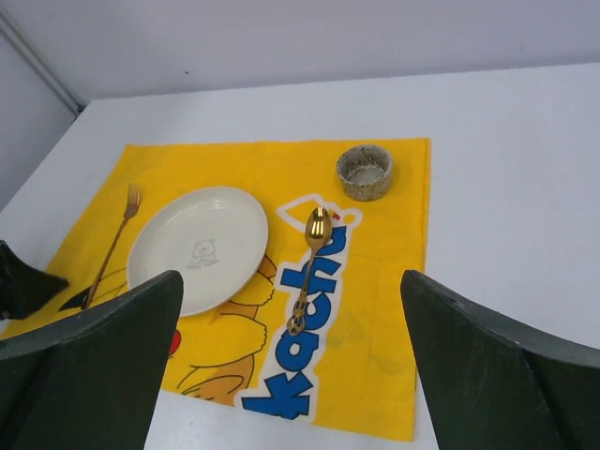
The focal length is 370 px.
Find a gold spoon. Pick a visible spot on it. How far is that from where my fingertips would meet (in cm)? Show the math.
Where the fingertips would meet: at (290, 278), depth: about 14.9 cm
Gold spoon: at (317, 233), depth: about 45.6 cm
Ahead = object depth - fingertip depth = 45.6 - 14.9 = 30.7 cm
Right of the fingertips: about 2.5 cm
Down from the fingertips: about -1.3 cm
Distance = sqrt(ahead^2 + right^2 + down^2) = sqrt(30.7^2 + 2.5^2 + (-1.3)^2) = 30.8 cm
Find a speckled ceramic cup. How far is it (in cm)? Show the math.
Position in the image: (363, 166)
Edge pixels: (364, 144), (364, 201)
Apparent size = 201 - 144 = 57 px
True size: about 7.8 cm
Distance = focal length * true size / apparent size = 370 * 7.8 / 57 = 50.6 cm
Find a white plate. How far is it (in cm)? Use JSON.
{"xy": [209, 234], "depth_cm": 51.7}
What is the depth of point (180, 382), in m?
0.40
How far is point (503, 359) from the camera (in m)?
0.08
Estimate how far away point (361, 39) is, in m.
0.60
